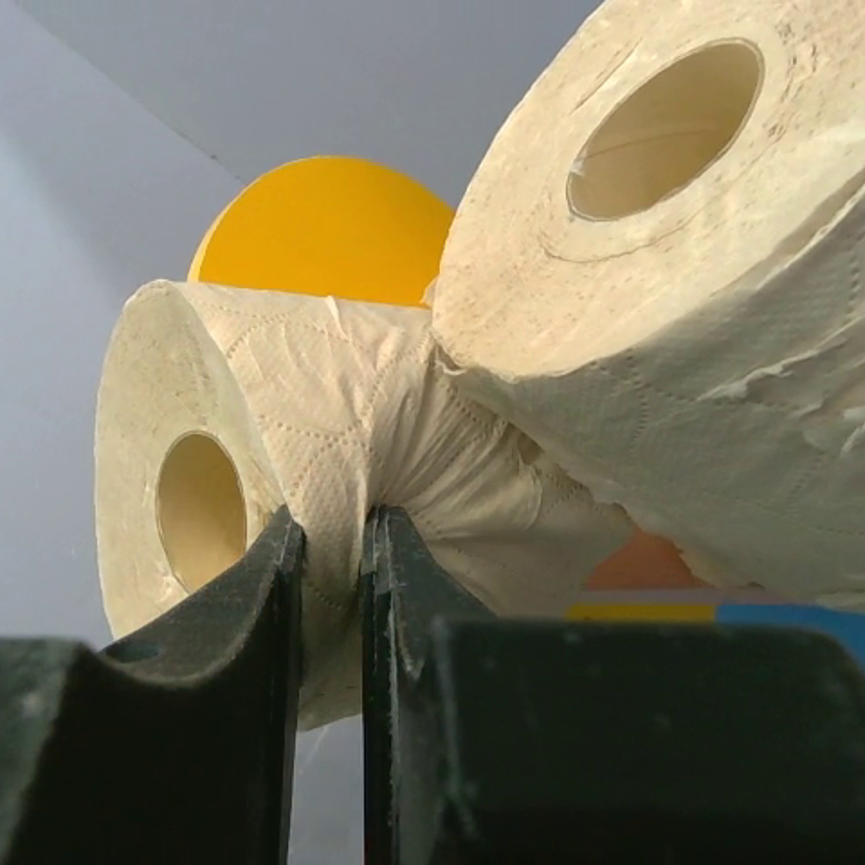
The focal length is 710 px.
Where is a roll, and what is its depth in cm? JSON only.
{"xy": [247, 404], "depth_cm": 13.6}
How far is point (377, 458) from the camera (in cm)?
13.9
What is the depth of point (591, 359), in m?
0.12
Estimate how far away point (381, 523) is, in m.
0.13
